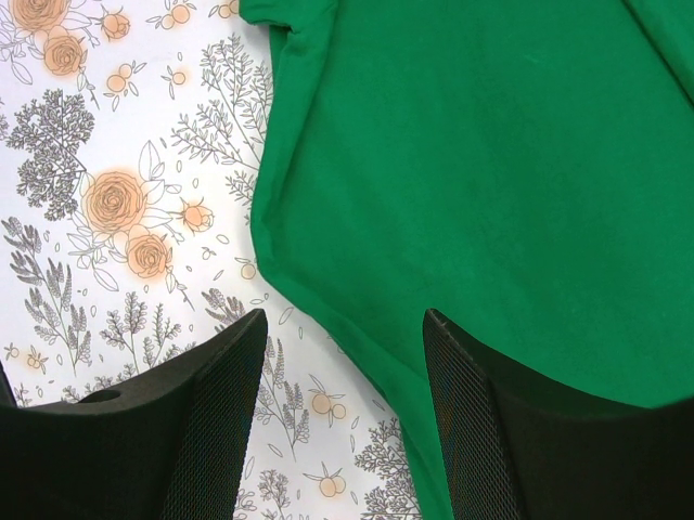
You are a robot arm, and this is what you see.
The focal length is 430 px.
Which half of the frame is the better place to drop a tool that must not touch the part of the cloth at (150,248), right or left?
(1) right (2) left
(1)
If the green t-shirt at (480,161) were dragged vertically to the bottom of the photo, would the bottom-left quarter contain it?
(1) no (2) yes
(1)
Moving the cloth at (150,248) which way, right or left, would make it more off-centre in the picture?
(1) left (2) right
(1)
